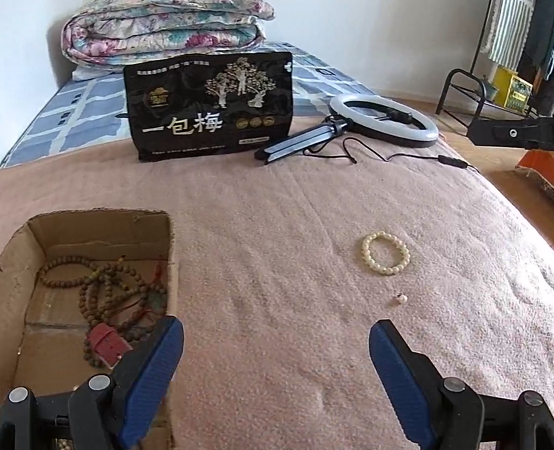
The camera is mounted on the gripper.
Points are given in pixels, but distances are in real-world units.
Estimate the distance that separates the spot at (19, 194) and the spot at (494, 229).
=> About 733 mm
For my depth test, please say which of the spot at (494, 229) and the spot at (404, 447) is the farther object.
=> The spot at (494, 229)
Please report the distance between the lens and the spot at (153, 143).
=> About 402 mm
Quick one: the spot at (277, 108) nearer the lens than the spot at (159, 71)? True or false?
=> False
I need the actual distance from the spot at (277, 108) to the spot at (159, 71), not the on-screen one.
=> About 176 mm
